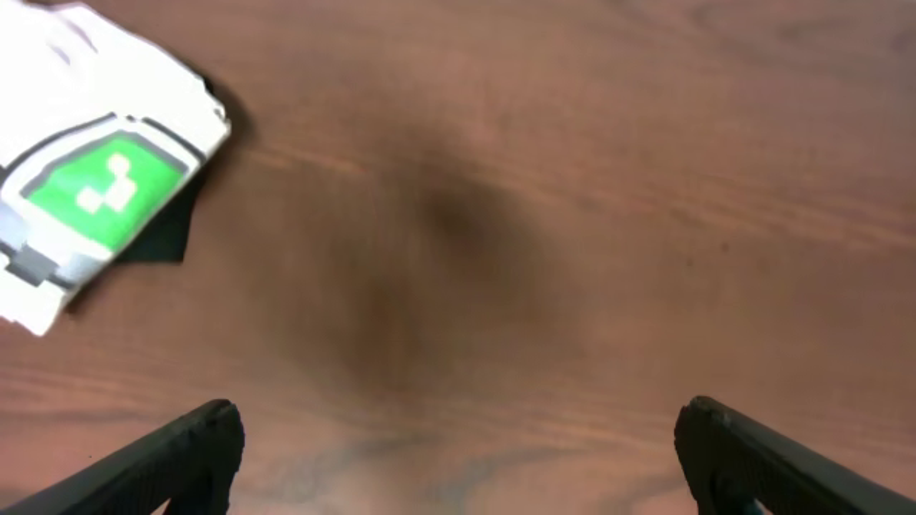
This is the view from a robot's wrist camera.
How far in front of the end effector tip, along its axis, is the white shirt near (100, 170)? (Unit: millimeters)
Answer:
About 184 mm along the axis.
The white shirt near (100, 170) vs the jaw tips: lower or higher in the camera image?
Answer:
The white shirt near (100, 170) is higher in the camera image.
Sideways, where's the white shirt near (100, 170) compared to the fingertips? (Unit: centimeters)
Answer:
Looks like 20.3 cm left.
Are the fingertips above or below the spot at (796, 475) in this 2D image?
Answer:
The fingertips appear above the spot at (796, 475) in the 2D image.
